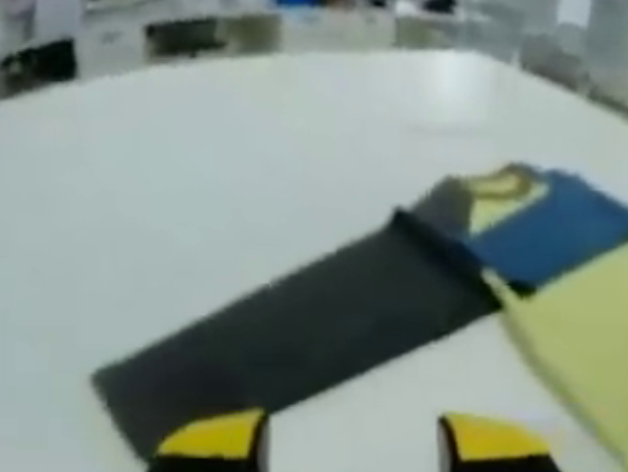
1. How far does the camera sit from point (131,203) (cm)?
Looks like 44.1 centimetres.
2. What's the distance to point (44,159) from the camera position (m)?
It's roughly 0.530 metres from the lens.
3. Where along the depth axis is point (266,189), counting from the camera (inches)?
The camera is 18.7 inches from point (266,189).
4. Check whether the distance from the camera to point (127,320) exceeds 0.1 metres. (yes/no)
yes
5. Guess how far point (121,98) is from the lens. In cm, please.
Maybe 75.0 centimetres.
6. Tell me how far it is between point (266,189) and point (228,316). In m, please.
roughly 0.196 metres
